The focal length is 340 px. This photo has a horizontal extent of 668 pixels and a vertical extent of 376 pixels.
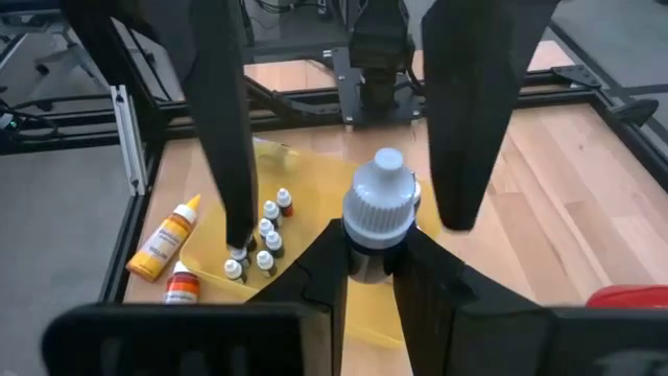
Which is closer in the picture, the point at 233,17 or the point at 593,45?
the point at 233,17

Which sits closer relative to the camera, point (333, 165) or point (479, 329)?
point (479, 329)

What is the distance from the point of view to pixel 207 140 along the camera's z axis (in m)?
0.073

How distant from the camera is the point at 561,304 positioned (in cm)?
37.2

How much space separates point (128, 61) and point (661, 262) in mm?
710

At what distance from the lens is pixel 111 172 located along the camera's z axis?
1.634 m

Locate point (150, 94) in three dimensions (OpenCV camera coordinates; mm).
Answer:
(-268, -134, 494)

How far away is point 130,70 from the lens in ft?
1.475

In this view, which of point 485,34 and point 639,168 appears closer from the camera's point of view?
point 485,34

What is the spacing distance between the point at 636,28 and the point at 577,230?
2794mm

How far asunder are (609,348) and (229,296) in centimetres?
39.6

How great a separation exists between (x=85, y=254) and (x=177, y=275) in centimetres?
131.5

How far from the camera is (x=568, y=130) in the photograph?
1.758 ft

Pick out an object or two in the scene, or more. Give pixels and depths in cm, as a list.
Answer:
- food coloring bottle (378, 213): 7.6 cm

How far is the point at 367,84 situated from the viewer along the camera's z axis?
20.37 inches

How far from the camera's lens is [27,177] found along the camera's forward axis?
1634 millimetres

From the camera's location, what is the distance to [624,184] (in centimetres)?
46.9

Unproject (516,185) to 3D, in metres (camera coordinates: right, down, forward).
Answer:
(0.258, -0.001, 0.474)
